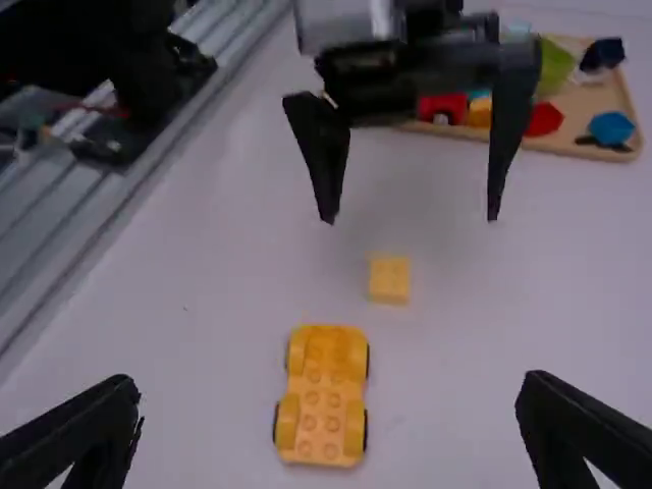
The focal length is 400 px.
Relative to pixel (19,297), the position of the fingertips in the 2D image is lower.
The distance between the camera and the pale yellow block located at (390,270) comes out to 335 millimeters.
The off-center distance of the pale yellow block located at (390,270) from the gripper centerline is 51 millimeters to the right.
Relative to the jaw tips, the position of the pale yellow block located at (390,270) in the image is higher.
